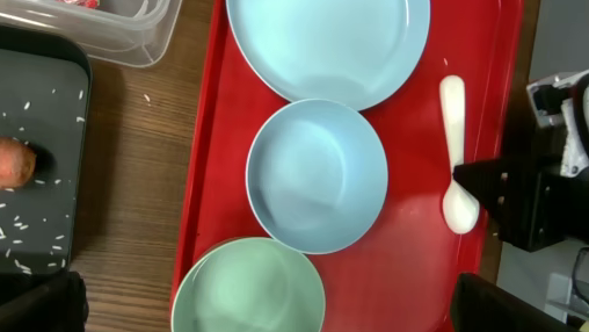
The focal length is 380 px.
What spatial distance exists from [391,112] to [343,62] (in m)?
0.067

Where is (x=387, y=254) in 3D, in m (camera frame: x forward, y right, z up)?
(0.373, 0.090, -0.086)

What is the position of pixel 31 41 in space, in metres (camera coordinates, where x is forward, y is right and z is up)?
(0.246, -0.182, 0.086)

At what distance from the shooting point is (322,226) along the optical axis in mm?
325

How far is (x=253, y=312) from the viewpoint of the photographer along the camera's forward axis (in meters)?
0.329

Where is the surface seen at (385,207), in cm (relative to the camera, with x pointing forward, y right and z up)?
(36.8, 8.7, -3.9)

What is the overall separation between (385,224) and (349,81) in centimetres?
14.0

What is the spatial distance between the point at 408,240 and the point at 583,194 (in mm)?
150

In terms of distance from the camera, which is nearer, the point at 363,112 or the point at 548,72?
the point at 363,112

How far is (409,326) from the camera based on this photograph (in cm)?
38.8

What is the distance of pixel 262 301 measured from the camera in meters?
0.331

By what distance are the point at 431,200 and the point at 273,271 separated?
6.88 inches

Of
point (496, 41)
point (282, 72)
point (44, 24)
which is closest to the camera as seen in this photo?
point (44, 24)

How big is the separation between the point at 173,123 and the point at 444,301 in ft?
1.060

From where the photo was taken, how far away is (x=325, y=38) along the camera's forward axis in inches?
13.02

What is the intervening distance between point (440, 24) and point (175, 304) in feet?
1.128

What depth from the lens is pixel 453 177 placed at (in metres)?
0.374

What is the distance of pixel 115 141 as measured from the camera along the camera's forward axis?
0.287 meters

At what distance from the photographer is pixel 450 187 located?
1.263ft

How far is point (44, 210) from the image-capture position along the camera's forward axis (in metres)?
0.273

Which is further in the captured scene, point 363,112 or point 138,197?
point 363,112

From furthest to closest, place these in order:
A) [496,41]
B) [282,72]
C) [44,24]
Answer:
1. [496,41]
2. [282,72]
3. [44,24]

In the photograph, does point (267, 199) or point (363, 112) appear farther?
point (363, 112)
